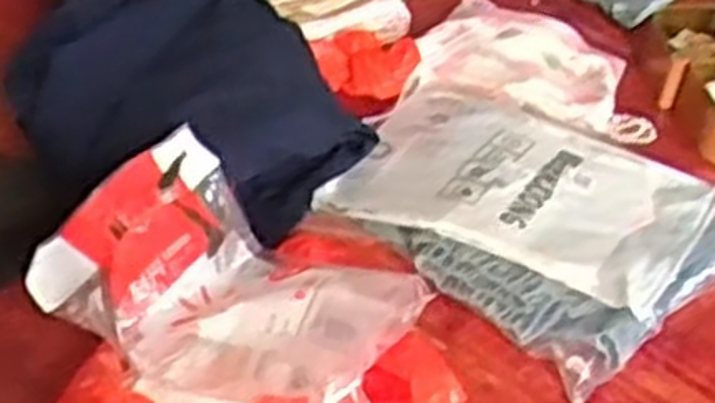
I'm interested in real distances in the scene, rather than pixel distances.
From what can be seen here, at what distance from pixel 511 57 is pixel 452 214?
27.5 centimetres

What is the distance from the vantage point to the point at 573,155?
108.7cm

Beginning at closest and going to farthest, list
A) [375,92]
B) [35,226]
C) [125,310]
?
[125,310]
[35,226]
[375,92]

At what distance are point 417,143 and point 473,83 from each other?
15.0 cm

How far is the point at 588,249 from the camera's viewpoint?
98.6 cm

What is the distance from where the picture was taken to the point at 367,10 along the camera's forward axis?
1.23 m

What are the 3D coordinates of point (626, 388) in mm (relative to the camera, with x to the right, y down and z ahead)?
(213, 149, 947)

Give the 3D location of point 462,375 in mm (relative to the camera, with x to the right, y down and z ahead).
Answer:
(81, 135, 932)

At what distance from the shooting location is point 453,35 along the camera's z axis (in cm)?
122.8

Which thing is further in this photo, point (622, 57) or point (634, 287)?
point (622, 57)

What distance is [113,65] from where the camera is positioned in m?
0.94

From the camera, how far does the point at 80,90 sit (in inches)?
36.89

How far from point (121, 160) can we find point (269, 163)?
113 millimetres

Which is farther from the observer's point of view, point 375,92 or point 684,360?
point 375,92

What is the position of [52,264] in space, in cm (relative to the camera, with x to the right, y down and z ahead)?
(-20.9, 4.4, 85.2)

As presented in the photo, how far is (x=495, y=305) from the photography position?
961 mm

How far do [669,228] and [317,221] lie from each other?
0.31 metres

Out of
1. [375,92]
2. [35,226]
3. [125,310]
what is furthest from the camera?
[375,92]

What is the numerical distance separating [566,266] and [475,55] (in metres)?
0.32

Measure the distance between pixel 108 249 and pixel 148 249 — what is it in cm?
2.8

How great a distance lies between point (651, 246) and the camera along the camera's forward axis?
101.5cm

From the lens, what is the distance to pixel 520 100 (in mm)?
1187

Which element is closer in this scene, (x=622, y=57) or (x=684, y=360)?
(x=684, y=360)
